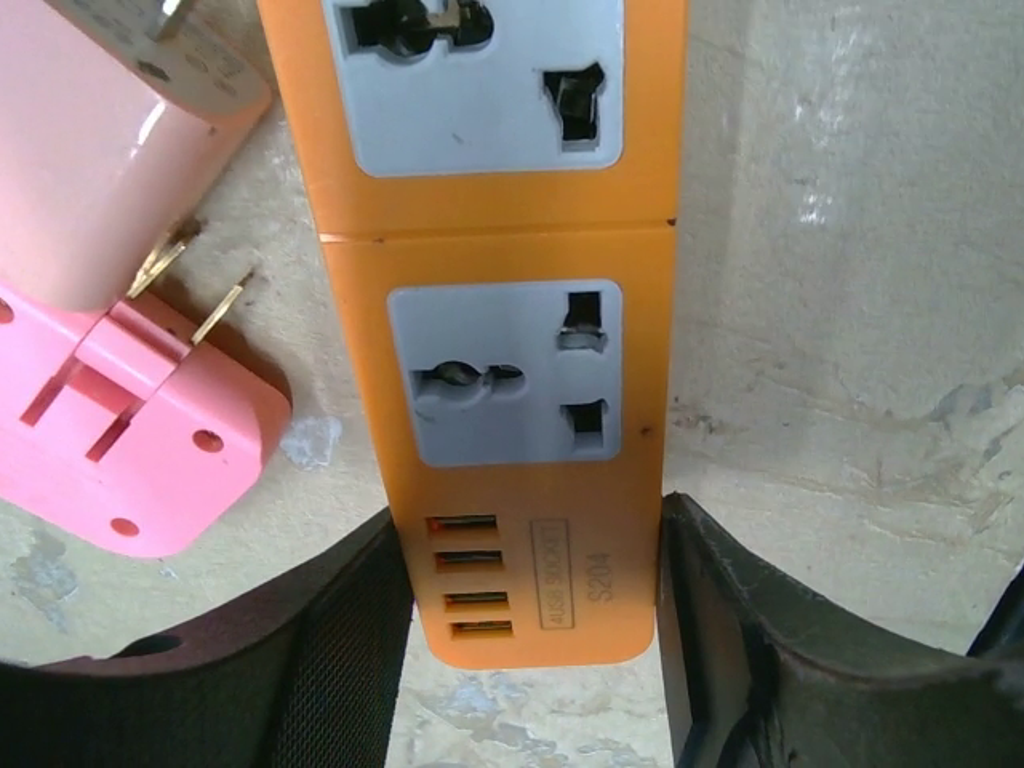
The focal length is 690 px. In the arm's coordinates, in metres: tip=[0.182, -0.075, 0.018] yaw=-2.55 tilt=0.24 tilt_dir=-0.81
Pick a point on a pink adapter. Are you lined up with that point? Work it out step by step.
Pink adapter: pixel (95, 416)
Where the gripper would land: (546, 502)
Offset right in the picture ≈ -0.085 m
Offset up in the picture ≈ 0.024 m
Picture right, in the arm's axes = (cos(yaw), sin(yaw)) = (cos(-2.55), sin(-2.55)) = (-0.830, -0.558)
Picture up, in the arm's axes = (-sin(yaw), cos(yaw)) = (0.558, -0.830)
Move = offset right × picture right + offset up × picture up = -0.085 × (-0.830, -0.558) + 0.024 × (0.558, -0.830) = (0.084, 0.028) m
New position = tip + move = (0.182, -0.075) + (0.084, 0.028) = (0.266, -0.047) m
Distance to move = √(0.084² + 0.028²) = 0.089 m
Lined up (within 0.02 m)? 0.089 ≥ 0.02, so no
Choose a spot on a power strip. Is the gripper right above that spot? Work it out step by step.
Power strip: pixel (485, 112)
Where the gripper would land: (546, 502)
Offset right in the picture ≈ -0.004 m
Offset up in the picture ≈ 0.085 m
Picture right, in the arm's axes = (cos(yaw), sin(yaw)) = (cos(-2.55), sin(-2.55)) = (-0.830, -0.558)
Picture up, in the arm's axes = (-sin(yaw), cos(yaw)) = (0.558, -0.830)
Move = offset right × picture right + offset up × picture up = -0.004 × (-0.830, -0.558) + 0.085 × (0.558, -0.830) = (0.051, -0.068) m
New position = tip + move = (0.182, -0.075) + (0.051, -0.068) = (0.233, -0.143) m
Distance to move = √(0.051² + (-0.068)²) = 0.085 m
Lined up (within 0.02 m)? 0.085 ≥ 0.02, so no
